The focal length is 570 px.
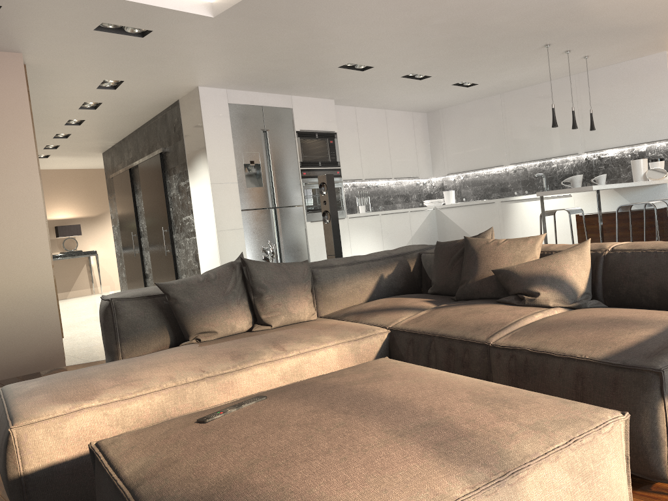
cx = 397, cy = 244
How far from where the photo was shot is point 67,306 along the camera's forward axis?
954cm

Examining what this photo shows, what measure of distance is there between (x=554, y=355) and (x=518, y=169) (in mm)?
6854

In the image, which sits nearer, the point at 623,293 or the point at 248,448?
the point at 248,448

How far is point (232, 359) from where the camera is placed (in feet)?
7.84

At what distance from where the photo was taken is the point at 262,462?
1.24 meters

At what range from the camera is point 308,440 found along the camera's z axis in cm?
132

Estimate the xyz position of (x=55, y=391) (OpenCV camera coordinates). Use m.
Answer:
(-1.28, 0.55, 2.15)

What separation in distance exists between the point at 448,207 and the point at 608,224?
8.12ft

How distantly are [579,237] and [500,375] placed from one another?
5.52m

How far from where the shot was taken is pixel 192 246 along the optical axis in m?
6.77

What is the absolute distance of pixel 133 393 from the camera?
6.87 ft

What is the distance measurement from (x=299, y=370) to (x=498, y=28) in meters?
3.91

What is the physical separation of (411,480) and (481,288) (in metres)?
1.92

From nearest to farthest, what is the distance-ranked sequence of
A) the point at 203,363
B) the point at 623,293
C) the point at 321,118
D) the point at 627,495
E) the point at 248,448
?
the point at 248,448
the point at 627,495
the point at 203,363
the point at 623,293
the point at 321,118

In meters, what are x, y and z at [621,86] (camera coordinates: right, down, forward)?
(2.78, -1.96, 7.12)

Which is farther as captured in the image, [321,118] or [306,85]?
[321,118]

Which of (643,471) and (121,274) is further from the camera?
(121,274)

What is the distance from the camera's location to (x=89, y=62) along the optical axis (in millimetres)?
4913

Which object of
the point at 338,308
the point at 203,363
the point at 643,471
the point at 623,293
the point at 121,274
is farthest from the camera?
the point at 121,274

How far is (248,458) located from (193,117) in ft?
18.6

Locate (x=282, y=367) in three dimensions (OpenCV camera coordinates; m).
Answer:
(-0.49, 0.52, 2.43)

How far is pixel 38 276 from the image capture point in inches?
178

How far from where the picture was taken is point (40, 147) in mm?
8573
